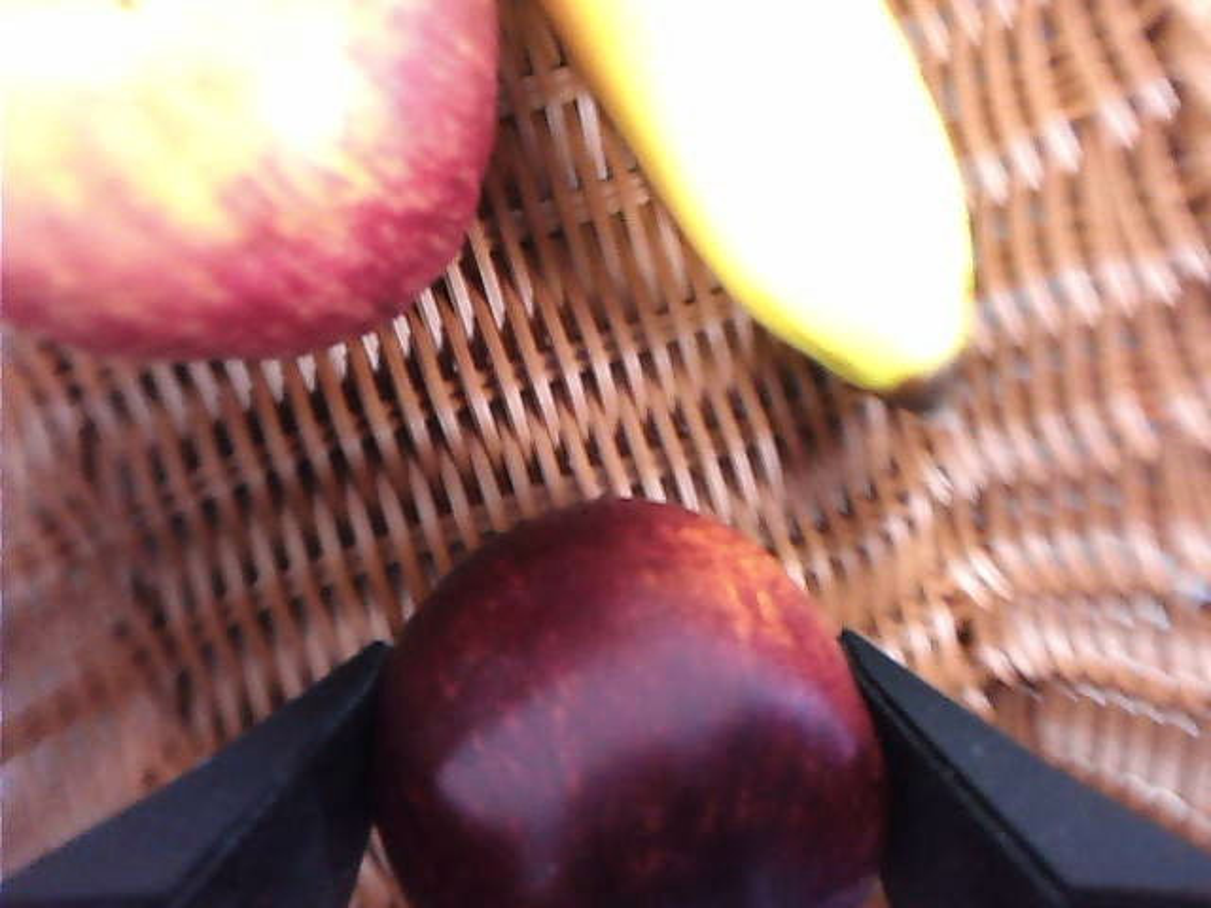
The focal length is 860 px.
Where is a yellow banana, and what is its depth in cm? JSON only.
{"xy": [776, 171], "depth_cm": 10.7}
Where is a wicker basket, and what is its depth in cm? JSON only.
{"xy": [570, 379], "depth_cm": 14.5}
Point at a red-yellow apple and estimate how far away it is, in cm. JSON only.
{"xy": [229, 171], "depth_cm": 7.7}
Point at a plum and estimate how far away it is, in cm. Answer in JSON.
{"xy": [625, 710], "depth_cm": 8.5}
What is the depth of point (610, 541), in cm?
10.1
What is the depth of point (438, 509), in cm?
14.4
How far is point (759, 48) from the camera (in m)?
0.10
